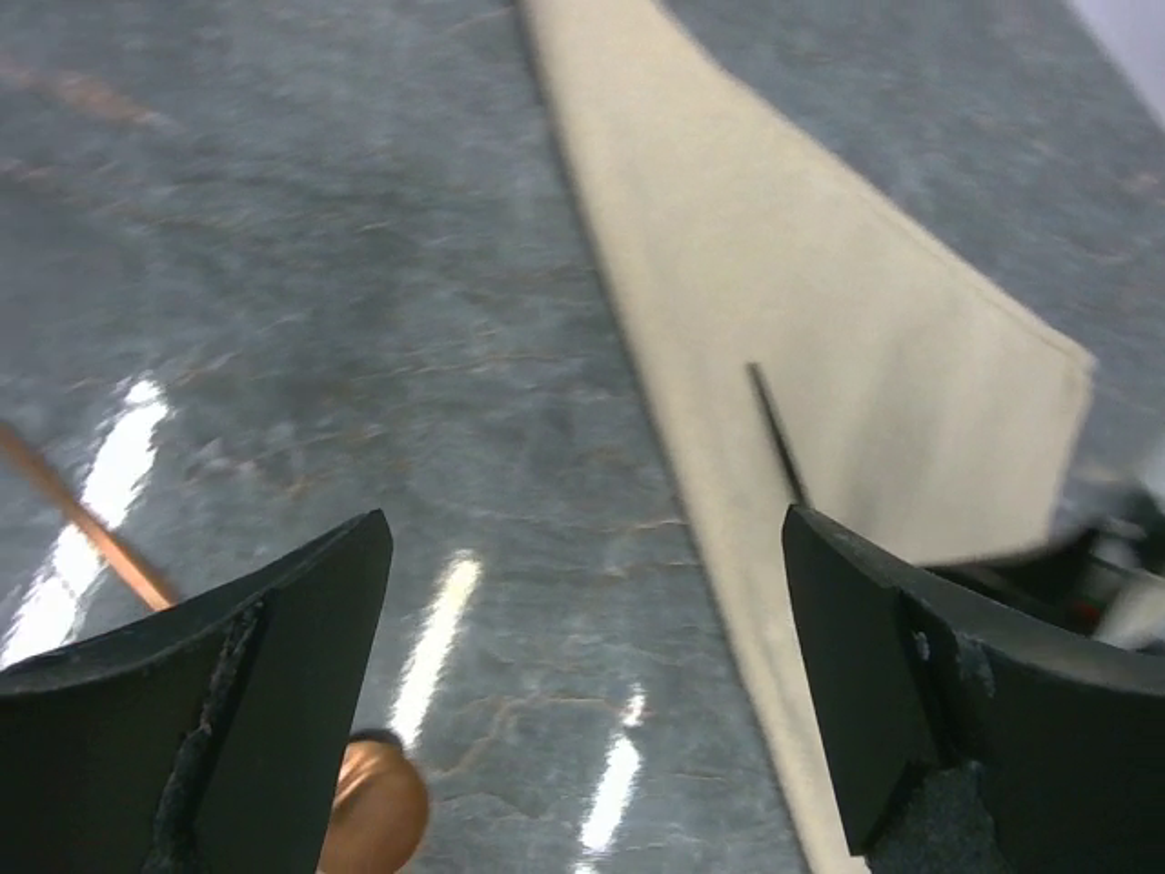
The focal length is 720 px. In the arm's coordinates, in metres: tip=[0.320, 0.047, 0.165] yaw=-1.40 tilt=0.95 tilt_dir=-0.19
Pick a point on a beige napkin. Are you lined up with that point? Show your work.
Beige napkin: at (932, 401)
Spot straight below the gripper: (417, 481)
Error right in the picture ≈ 0.308 m
Error up in the picture ≈ 0.036 m
Picture right, in the arm's axes = (cos(yaw), sin(yaw)) = (cos(-1.40), sin(-1.40)) = (0.170, -0.985)
Picture up, in the arm's axes = (-sin(yaw), cos(yaw)) = (0.985, 0.170)
Move = error right × picture right + error up × picture up = 0.308 × (0.170, -0.985) + 0.036 × (0.985, 0.170) = (0.088, -0.297) m
Target = tip + move = (0.320, 0.047) + (0.088, -0.297) = (0.408, -0.250) m
Distance to move = √(0.088² + (-0.297)²) = 0.310 m
Lined up (within 0.02 m)? 0.310 ≥ 0.02, so no
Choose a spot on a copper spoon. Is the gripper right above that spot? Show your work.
Copper spoon: at (377, 820)
Spot straight below the gripper: (417, 481)
Error right in the picture ≈ -0.021 m
Error up in the picture ≈ -0.126 m
Picture right, in the arm's axes = (cos(yaw), sin(yaw)) = (cos(-1.40), sin(-1.40)) = (0.170, -0.985)
Picture up, in the arm's axes = (-sin(yaw), cos(yaw)) = (0.985, 0.170)
Move = error right × picture right + error up × picture up = -0.021 × (0.170, -0.985) + (-0.126) × (0.985, 0.170) = (-0.128, -0.001) m
Target = tip + move = (0.320, 0.047) + (-0.128, -0.001) = (0.192, 0.046) m
Distance to move = √((-0.128)² + (-0.001)²) = 0.128 m
Lined up (within 0.02 m)? 0.128 ≥ 0.02, so no
